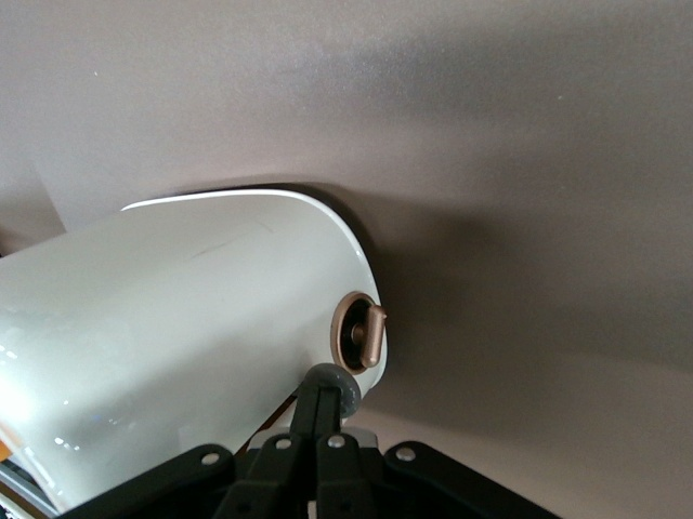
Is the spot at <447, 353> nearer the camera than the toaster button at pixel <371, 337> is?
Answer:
no
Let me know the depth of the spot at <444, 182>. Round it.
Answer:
approximately 19 centimeters
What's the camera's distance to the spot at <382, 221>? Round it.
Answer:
approximately 22 centimeters
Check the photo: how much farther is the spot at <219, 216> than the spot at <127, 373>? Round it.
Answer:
approximately 7 centimeters
